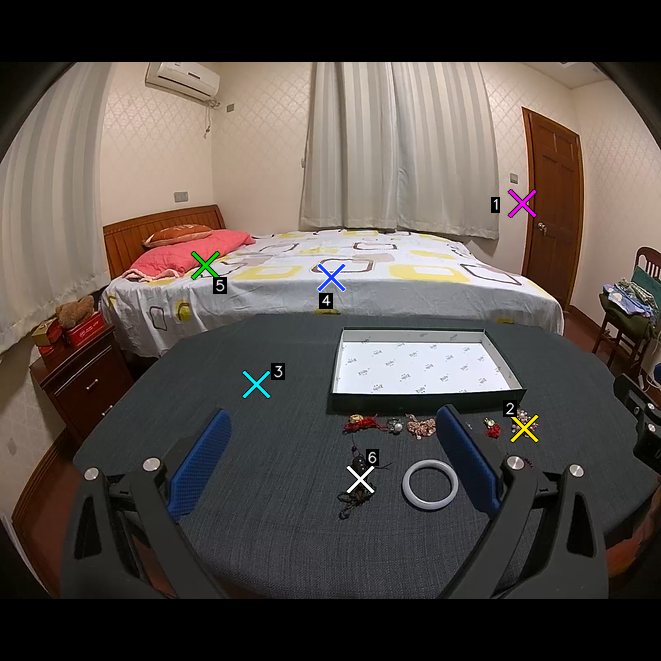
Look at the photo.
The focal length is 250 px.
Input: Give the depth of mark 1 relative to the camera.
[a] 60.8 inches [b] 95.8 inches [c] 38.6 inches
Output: [a]
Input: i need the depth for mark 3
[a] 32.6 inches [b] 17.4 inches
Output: [b]
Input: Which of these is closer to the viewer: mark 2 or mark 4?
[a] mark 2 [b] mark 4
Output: [a]
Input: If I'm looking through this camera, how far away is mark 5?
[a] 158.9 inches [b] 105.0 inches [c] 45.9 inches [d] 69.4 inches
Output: [c]
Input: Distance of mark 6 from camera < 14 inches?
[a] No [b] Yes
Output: [b]
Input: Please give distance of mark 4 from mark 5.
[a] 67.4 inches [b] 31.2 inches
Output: [b]
